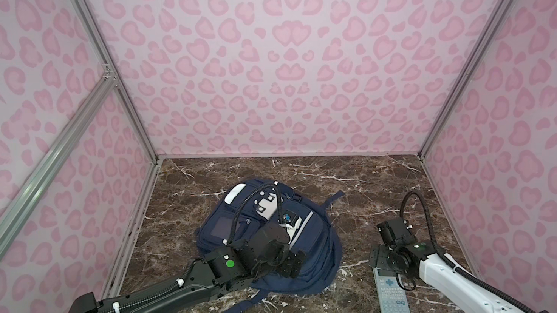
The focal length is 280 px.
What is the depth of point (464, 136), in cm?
102.1
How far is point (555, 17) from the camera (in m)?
0.691
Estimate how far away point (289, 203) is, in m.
0.998
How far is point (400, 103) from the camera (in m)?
1.081
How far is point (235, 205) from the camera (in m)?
0.967
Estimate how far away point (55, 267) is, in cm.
72.9
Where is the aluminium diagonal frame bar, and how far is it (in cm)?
(53, 147), 71.0 cm
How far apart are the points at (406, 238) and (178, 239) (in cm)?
72.0
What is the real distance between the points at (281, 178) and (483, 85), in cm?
75.4
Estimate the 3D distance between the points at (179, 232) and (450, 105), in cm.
109.2
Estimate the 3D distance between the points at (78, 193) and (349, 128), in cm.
98.1
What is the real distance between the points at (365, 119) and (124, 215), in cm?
100.6
